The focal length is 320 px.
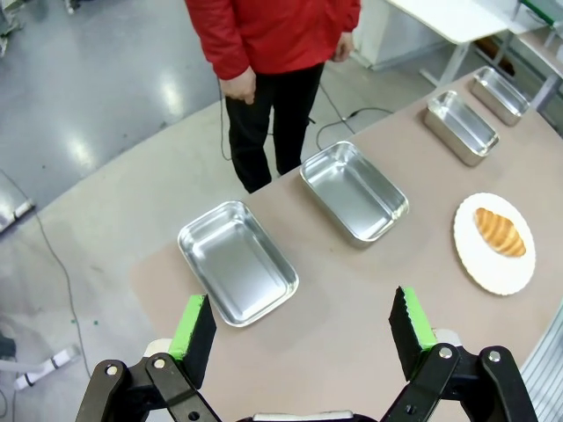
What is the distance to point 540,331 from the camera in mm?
473

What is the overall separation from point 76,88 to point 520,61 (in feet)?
13.124

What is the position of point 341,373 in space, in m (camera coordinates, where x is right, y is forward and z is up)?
(0.094, 0.454, -0.247)

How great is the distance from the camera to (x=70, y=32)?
2.422 meters

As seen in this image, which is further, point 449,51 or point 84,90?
point 449,51

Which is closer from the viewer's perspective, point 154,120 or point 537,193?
point 537,193

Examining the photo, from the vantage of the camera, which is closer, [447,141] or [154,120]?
[447,141]

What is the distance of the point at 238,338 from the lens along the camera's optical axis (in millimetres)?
475

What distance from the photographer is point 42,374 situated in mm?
1100

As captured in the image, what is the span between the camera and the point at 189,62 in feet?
6.843

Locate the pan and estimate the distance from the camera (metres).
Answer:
(238, 262), 0.531 metres

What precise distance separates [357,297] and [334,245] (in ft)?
0.324

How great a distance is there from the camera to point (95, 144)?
1757 mm

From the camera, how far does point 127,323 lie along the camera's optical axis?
1301 millimetres

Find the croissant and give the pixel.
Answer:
(500, 230)

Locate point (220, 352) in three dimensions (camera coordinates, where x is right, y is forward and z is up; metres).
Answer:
(-0.097, 0.464, -0.215)

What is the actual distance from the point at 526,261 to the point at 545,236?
0.405 ft

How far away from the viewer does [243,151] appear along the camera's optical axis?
1.231 m

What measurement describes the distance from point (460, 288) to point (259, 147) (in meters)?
0.913
